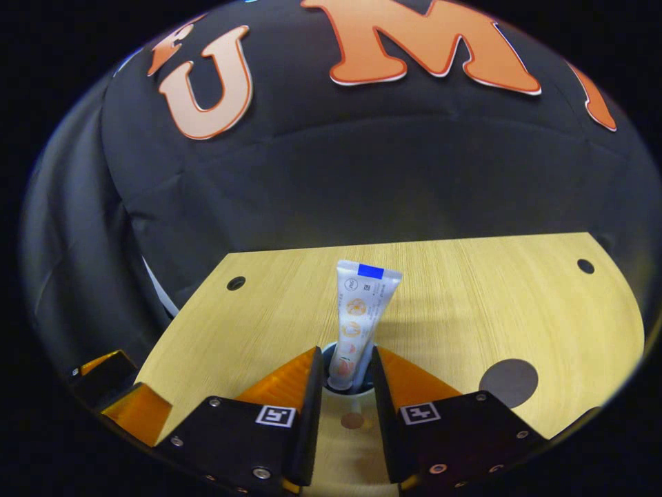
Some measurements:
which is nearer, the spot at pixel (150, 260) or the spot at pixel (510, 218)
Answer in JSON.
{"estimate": "spot at pixel (510, 218)"}
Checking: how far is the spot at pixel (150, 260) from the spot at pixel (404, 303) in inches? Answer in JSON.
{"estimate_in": 27.7}
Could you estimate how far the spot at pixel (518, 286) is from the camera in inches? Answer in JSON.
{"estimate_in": 10.7}
